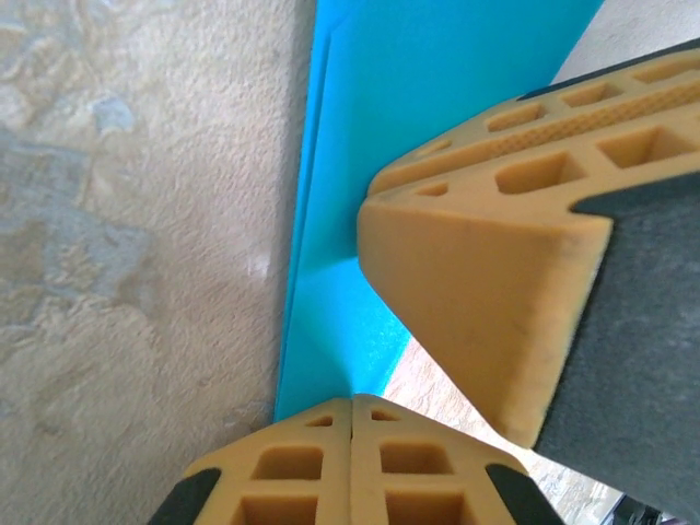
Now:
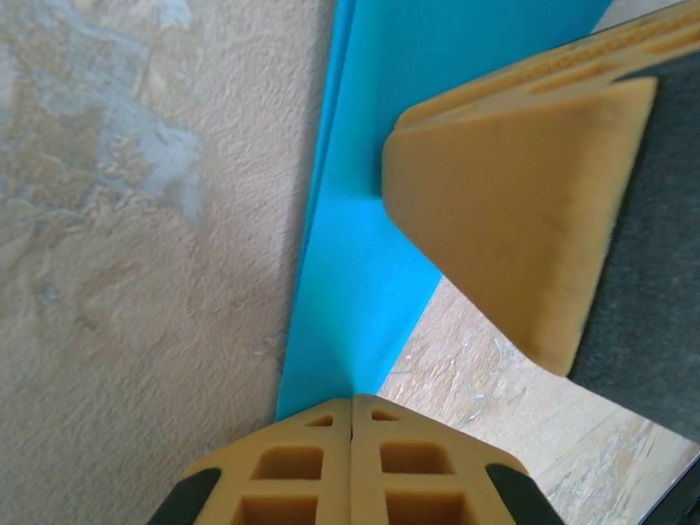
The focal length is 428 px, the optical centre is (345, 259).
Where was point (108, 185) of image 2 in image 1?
[58, 294]
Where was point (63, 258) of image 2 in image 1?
[16, 372]
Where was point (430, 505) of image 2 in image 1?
on the gripper
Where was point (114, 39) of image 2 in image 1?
[52, 153]
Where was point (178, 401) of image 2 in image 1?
[150, 484]
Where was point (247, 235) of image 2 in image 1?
[209, 318]
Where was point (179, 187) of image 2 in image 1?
[134, 284]
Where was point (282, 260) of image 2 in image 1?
[247, 335]
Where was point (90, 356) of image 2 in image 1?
[52, 459]
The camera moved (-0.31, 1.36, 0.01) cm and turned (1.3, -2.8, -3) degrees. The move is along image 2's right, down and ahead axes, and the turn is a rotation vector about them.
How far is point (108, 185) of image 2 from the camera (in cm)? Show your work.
Match in image 1: (58, 294)
Lens distortion: small
Corrected for the turn = (58, 294) rotated by (-1.3, 2.8, 3) degrees = (85, 288)
Disparity in y = 288 − 185 = 103 px
Pixels from centre = 288 − 259 = 29 px
Depth = (focal length × move down − pixels from centre × move ahead) ÷ disparity = (428 × 1.36 − 29 × 0.01) ÷ 103 = (582.08 − 0.29) ÷ 103 = 581.79 ÷ 103 = 5.6 cm
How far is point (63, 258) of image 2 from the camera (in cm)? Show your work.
Match in image 1: (16, 372)
Lens distortion: small
Corrected for the turn = (16, 372) rotated by (-1.3, 2.8, 3) degrees = (41, 362)
Disparity in y = 362 − 258 = 104 px
Pixels from centre = 362 − 259 = 103 px
Depth = (focal length × move down − pixels from centre × move ahead) ÷ disparity = (428 × 1.36 − 103 × 0.01) ÷ 104 = (582.08 − 1.03) ÷ 104 = 581.05 ÷ 104 = 5.6 cm
